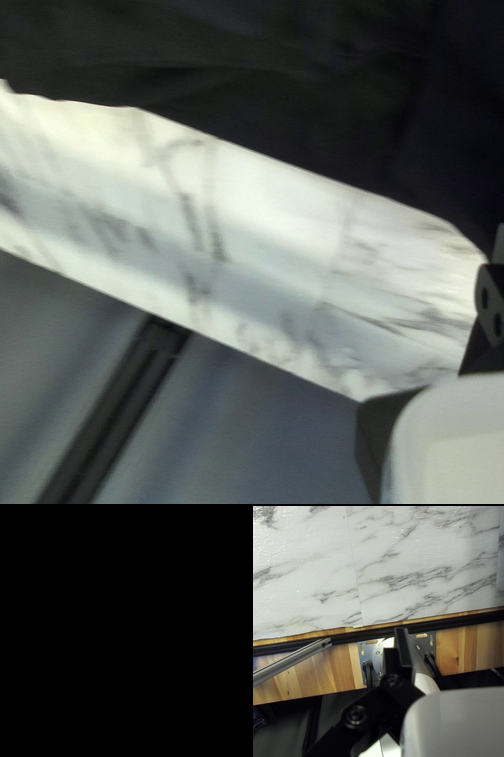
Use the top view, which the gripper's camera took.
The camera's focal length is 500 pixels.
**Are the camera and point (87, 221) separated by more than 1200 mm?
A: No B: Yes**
A: No

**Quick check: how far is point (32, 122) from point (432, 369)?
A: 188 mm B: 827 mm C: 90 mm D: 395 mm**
D: 395 mm

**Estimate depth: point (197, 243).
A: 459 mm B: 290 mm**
A: 459 mm

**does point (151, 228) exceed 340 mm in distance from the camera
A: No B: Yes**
B: Yes

